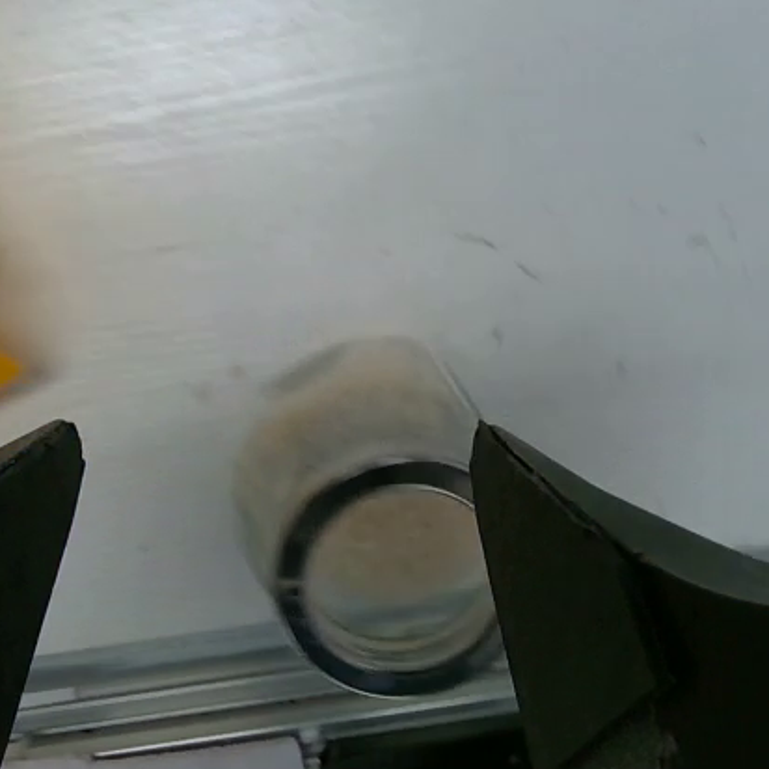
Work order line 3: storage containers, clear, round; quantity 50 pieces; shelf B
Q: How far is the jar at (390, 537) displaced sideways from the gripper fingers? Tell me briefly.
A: 2.9cm right, approximately.
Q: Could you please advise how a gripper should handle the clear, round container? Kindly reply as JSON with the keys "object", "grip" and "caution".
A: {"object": "clear round container", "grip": "close the jaws gently and evenly around its sides", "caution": "it may be breakable, so avoid squeezing hard or knocking it"}
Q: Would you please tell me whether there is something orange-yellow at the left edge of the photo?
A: Yes, a small patch of orange-yellow is visible at the left edge.
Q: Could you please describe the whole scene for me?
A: Two dark gripper jaws reach in from the lower left and right, with a clear round container with a dark rim between them. Behind it is a pale, slightly marked surface, and metallic-looking rails run along the bottom. A blurry shape with a bit of orange-yellow shows at the left edge.
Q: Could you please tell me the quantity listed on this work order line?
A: The quantity listed is 50 pieces.
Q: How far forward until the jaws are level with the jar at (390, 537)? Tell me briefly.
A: About 0.6cm along the axis.
